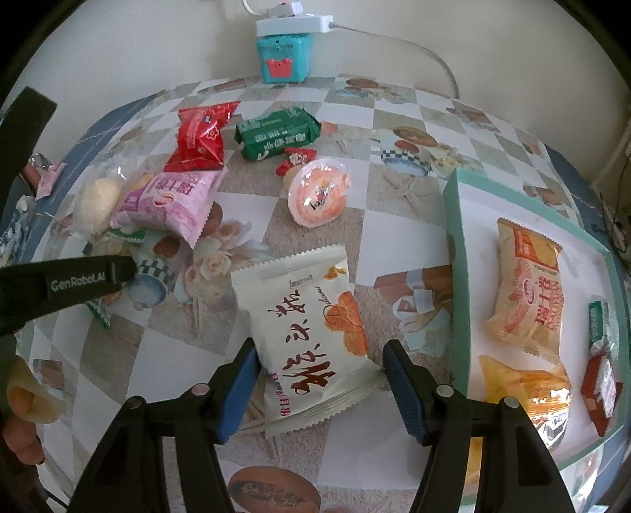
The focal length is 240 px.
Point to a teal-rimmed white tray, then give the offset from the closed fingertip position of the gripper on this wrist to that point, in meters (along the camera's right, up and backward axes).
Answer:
[453, 236], offset (0.094, 0.066, -0.023)

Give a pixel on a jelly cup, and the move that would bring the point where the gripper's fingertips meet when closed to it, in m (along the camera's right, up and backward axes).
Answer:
(319,193), offset (-0.002, 0.091, -0.021)

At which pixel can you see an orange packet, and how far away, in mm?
(528, 287), 111 mm

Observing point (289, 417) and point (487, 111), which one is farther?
point (487, 111)

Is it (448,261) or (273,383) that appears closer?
(273,383)

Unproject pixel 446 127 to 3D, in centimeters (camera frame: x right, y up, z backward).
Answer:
(16.8, 20.1, -24.5)

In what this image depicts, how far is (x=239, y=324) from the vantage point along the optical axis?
13.8 centimetres

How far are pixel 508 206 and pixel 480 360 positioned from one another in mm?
167

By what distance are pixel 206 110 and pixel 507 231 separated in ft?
0.963

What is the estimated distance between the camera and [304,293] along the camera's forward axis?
0.384ft

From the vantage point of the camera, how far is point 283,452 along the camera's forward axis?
107 mm

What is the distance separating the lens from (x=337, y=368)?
100mm

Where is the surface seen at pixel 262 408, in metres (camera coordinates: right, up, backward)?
(-0.032, -0.072, -0.118)

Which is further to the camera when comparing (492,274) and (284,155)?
(284,155)

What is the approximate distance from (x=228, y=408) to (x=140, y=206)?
159 mm

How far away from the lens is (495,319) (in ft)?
0.386

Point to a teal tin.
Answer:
(282,58)

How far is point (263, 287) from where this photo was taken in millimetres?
125

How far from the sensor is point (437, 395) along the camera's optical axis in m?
0.070

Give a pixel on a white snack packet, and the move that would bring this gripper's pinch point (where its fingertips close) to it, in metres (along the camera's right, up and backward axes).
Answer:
[308, 327], offset (-0.006, 0.014, 0.020)

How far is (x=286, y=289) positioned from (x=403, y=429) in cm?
10.4

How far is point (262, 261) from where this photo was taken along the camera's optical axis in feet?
0.512
